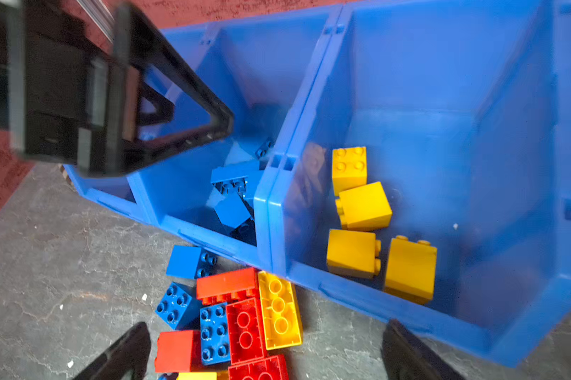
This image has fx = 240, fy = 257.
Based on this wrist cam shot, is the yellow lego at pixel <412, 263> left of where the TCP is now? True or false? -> False
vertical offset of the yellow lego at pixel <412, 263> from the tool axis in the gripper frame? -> Down 0.035 m
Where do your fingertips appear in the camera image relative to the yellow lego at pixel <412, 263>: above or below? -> Below
